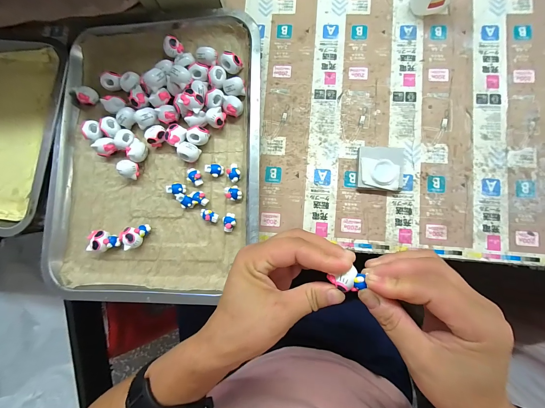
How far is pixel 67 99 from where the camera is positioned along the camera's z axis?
1.087 ft

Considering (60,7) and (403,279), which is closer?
(403,279)

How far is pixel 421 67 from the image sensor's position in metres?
0.304

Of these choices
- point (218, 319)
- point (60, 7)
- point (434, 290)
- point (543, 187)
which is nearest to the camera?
point (434, 290)

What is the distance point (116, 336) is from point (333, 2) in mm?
771

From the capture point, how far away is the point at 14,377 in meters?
0.586

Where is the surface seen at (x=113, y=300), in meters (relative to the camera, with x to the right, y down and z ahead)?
(-0.183, 0.112, 0.294)

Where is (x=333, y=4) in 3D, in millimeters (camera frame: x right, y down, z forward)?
(79, -258, 322)

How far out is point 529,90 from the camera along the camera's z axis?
289 mm

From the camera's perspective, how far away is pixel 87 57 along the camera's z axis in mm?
343

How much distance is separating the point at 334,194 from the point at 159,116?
23.5 cm

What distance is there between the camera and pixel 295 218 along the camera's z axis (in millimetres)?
300

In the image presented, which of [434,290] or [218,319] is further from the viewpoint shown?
[218,319]

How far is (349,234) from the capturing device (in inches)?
11.58

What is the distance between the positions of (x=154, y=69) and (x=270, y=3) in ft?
0.573

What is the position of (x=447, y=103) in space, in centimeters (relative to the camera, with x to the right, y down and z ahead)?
(21.0, -12.1, 29.8)

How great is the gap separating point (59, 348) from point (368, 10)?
35.69 inches

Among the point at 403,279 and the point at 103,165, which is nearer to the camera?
the point at 403,279

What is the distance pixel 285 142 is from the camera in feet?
1.024

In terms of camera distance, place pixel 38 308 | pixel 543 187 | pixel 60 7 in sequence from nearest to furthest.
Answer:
1. pixel 543 187
2. pixel 60 7
3. pixel 38 308

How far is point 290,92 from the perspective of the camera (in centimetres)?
31.7

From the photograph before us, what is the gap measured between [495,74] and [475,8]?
0.287 feet

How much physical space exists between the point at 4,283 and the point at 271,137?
807 millimetres
